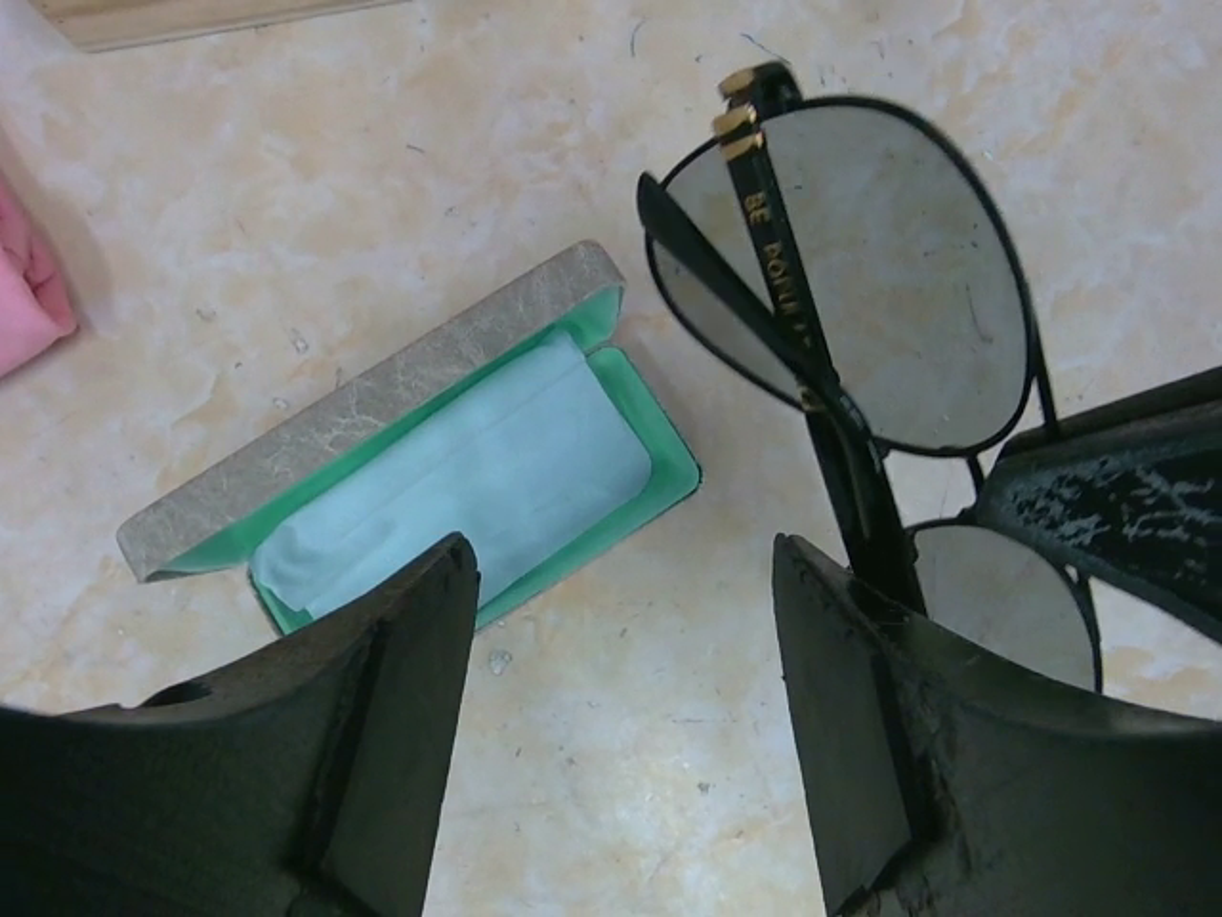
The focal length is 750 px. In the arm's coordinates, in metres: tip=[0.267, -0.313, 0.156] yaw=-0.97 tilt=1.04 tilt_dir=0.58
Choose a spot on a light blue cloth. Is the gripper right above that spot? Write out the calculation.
Light blue cloth: at (531, 457)
Spot straight below the gripper: (618, 572)
Offset right in the picture ≈ -0.033 m
Offset up in the picture ≈ 0.042 m
Picture right, in the arm's axes = (cos(yaw), sin(yaw)) = (cos(-0.97), sin(-0.97)) = (0.565, -0.825)
Picture up, in the arm's axes = (-sin(yaw), cos(yaw)) = (0.825, 0.565)
Move = offset right * picture right + offset up * picture up = -0.033 * (0.565, -0.825) + 0.042 * (0.825, 0.565) = (0.016, 0.051) m
New position = tip + move = (0.267, -0.313) + (0.016, 0.051) = (0.283, -0.262) m
Length of the move = sqrt(0.016^2 + 0.051^2) = 0.053 m
Lined up (within 0.02 m)? 0.053 >= 0.02, so no
